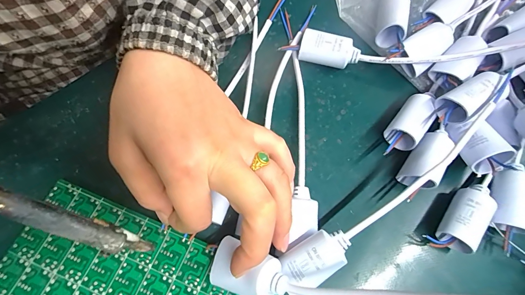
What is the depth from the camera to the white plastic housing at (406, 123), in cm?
24.1
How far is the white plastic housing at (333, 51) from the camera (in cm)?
25.9
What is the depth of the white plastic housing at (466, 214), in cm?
21.7
